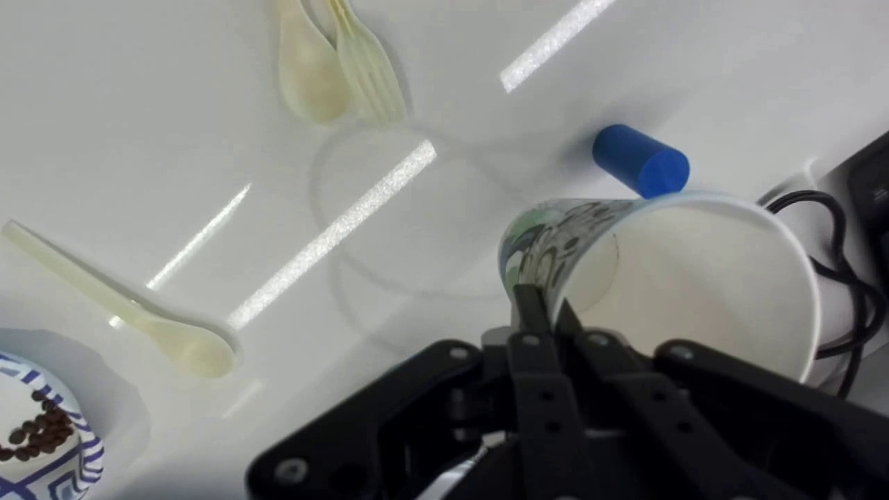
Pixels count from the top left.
1. Ranking the objects by how close they appear to the image's bottom edge, closest first, does the spoon at (x=192, y=346) rank above the blue cylinder at (x=637, y=158)?
yes
2. If I pad the canvas so the blue cylinder at (x=637, y=158) ends up centred, which side needs no padding, left or right?
left
3. If the only one of the cup at (x=674, y=266) and the spoon at (x=192, y=346) left unmoved is the one nearest the lens, is the spoon at (x=192, y=346) left unmoved?
no
4. Which of the spoon at (x=192, y=346) or the blue cylinder at (x=637, y=158) would a wiper moving downward from the image's top border reach sooner?
the blue cylinder
5. In a depth map coloured red for near and blue for far, would the spoon at (x=192, y=346) be redder than the cup at (x=674, y=266)?
no
6. Would it be wrong to say the blue cylinder at (x=637, y=158) is in the right half of the picture?
no
